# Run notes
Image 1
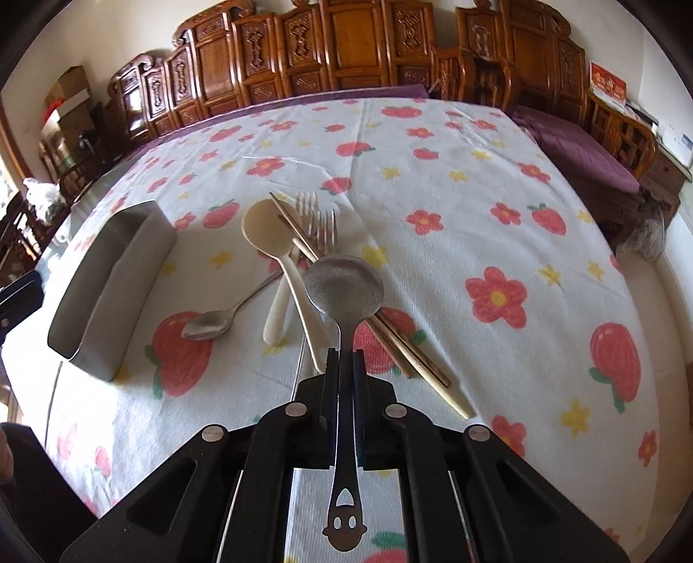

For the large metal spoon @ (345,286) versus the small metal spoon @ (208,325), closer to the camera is the large metal spoon.
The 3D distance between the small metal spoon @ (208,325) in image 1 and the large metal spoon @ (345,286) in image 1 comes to 5.1 inches.
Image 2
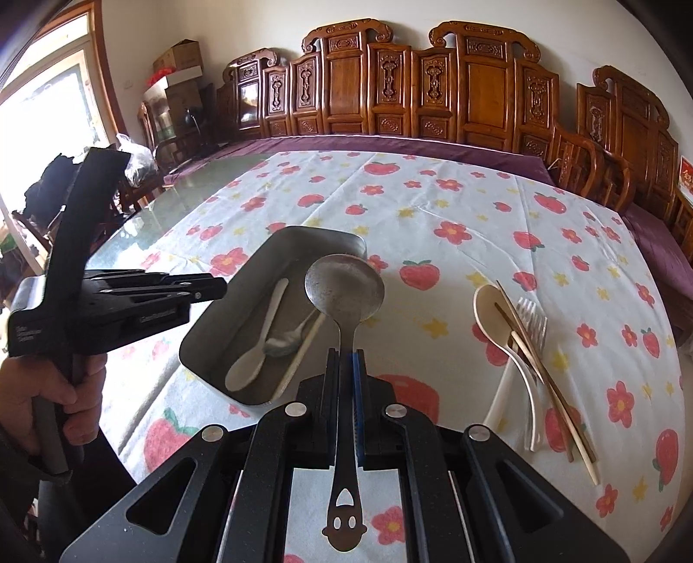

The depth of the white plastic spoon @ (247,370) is 9.2 inches.
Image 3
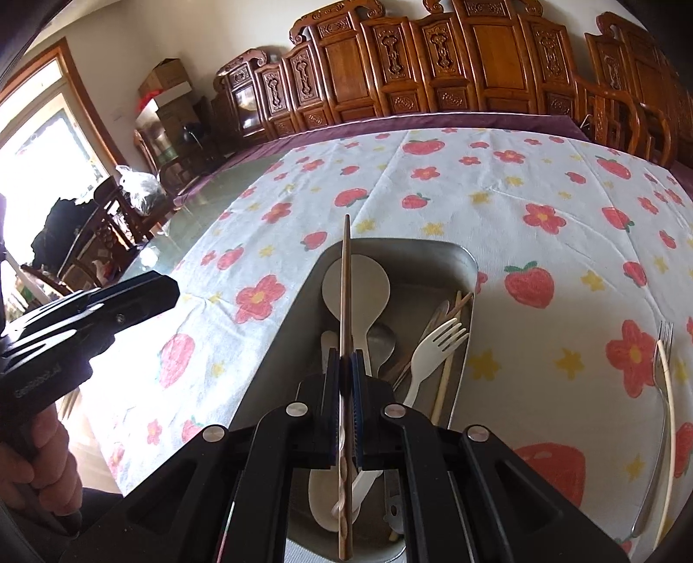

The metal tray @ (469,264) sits 6.6 inches from the camera.
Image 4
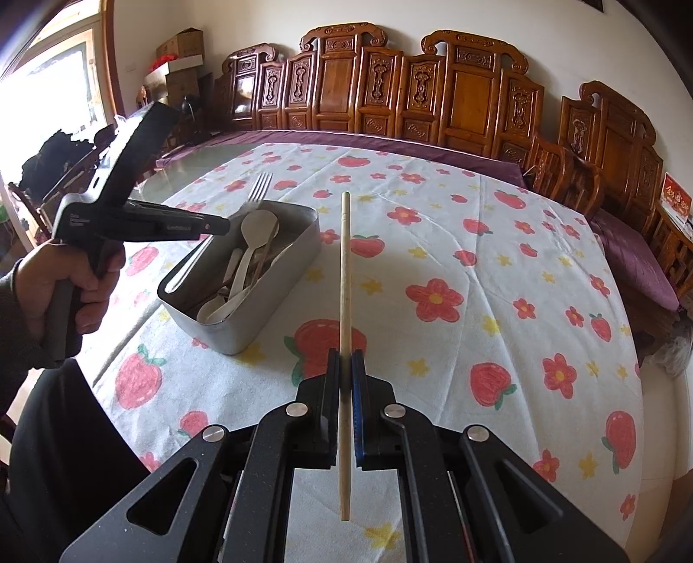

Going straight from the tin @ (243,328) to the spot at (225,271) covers 5.2 inches.
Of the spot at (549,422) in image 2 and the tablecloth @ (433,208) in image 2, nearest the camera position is the spot at (549,422) in image 2.
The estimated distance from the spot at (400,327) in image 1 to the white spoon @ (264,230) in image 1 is 5.7 inches.
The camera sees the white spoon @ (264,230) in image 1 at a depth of 9.0 inches.
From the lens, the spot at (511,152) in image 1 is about 12.1 inches away.
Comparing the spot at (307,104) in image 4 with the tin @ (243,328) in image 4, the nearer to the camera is the tin @ (243,328) in image 4.
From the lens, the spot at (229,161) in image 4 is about 26.5 inches away.
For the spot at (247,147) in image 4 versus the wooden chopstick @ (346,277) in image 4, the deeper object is the spot at (247,147) in image 4.
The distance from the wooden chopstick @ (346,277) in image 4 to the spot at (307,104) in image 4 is 60.3 inches.
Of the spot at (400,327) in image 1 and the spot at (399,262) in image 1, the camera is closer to the spot at (400,327) in image 1.
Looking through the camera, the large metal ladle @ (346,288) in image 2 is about 5.4 inches away.
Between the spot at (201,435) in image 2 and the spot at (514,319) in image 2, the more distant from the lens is the spot at (514,319) in image 2.
